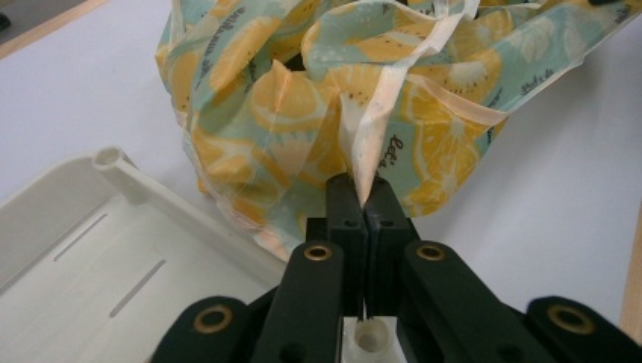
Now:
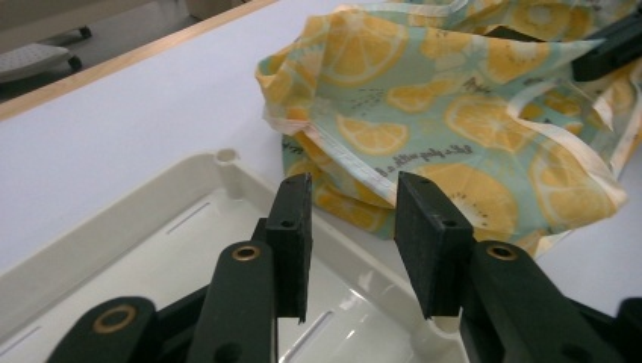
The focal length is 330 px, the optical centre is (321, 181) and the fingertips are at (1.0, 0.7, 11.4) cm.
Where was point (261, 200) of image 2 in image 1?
[162, 204]
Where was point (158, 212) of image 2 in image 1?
[37, 237]
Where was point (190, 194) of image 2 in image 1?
[79, 207]
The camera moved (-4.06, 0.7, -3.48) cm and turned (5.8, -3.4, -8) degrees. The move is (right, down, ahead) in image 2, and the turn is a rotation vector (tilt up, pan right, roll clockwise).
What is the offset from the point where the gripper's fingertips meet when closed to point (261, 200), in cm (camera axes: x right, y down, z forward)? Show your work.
Match in image 1: (162, 204)
Lens distortion: small
Without the rotation = (162, 204) rotated by (-5.8, 3.4, 8) degrees = (180, 216)
Shift in x = 180 - 261 = -81 px
Pixels from centre = 180 - 321 = -141 px
Depth = (focal length * move right - pixels from centre * move ahead) / shift = (330 * (-4.06) - (-141) * (-3.48)) / (-81) = (-1339.8 - 490.68) / (-81) = -1830.48 / (-81) = 22.6 cm
Right of the camera = (x - centre x) * depth / focal length = (261 - 321) * 22.6 / 330 = -4.1 cm
Down from the camera = (y - centre y) * depth / focal length = (200 - 181) * 22.6 / 330 = 1.3 cm
Offset = (right, down, depth) - fingertips = (-4.1, 1.3, 22.6) - (1.0, 0.7, 11.4) = (-5.1, 0.6, 11.2) cm
Would closing now pinch that exact spot? no
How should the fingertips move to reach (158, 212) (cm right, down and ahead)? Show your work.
Match in image 1: (37, 237)
Lens distortion: small
Without the rotation = (37, 237) rotated by (-5.8, 3.4, 8) degrees = (58, 231)
Shift in x = 58 - 158 = -100 px
Pixels from centre = 58 - 321 = -263 px
Depth = (focal length * move right - pixels from centre * move ahead) / shift = (330 * (-4.06) - (-263) * (-3.48)) / (-100) = (-1339.8 - 915.24) / (-100) = -2255.04 / (-100) = 22.6 cm
Right of the camera = (x - centre x) * depth / focal length = (158 - 321) * 22.6 / 330 = -11.2 cm
Down from the camera = (y - centre y) * depth / focal length = (212 - 181) * 22.6 / 330 = 2.1 cm
Offset = (right, down, depth) - fingertips = (-11.2, 2.1, 22.6) - (1.0, 0.7, 11.4) = (-12.2, 1.4, 11.2) cm
Would closing now pinch that exact spot? no
